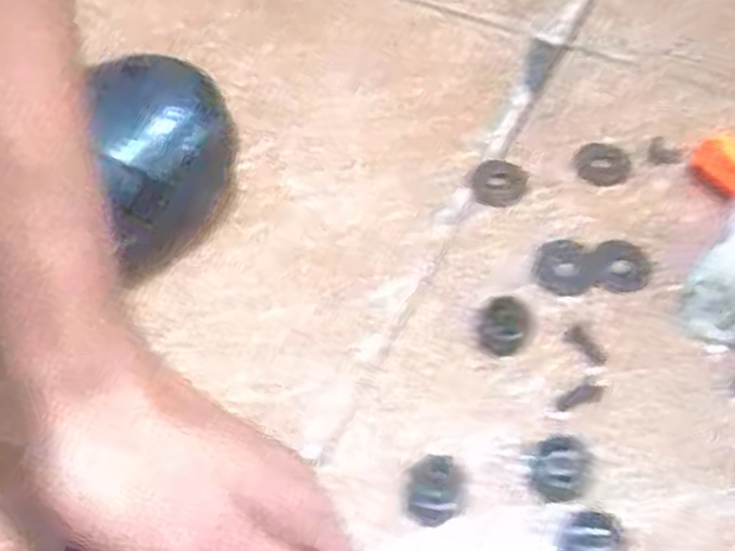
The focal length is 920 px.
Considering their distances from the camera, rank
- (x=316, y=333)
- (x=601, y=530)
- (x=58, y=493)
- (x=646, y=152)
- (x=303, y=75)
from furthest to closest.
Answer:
(x=303, y=75), (x=646, y=152), (x=316, y=333), (x=601, y=530), (x=58, y=493)

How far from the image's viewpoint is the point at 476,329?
1.333 ft

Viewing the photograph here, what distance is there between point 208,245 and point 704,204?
0.238m

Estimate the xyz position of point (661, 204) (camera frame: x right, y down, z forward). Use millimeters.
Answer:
(142, -34, 442)

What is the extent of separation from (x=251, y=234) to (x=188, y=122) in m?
0.061

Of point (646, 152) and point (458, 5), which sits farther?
point (458, 5)

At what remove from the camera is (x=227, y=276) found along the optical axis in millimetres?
431

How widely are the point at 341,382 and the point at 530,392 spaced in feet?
0.265

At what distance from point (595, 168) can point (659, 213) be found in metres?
0.041

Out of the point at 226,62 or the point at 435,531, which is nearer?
the point at 435,531

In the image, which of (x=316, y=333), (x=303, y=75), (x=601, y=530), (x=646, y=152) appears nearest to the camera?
(x=601, y=530)

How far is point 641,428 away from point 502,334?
70 millimetres

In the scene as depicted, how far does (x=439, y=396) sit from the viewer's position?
1.291 feet

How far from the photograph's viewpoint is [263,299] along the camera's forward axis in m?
0.424

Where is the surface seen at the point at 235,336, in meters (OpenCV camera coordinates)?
(-0.059, 0.027, 0.411)

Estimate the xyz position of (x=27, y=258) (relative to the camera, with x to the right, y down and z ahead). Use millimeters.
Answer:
(-90, -5, 243)

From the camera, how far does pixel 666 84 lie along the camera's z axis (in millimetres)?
496

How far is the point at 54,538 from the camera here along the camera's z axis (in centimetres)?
36.1

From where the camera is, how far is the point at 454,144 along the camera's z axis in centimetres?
47.6

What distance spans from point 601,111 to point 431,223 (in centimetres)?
11.9

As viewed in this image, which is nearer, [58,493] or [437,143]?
[58,493]

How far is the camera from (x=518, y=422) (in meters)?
0.382

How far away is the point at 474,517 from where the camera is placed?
14.11 inches
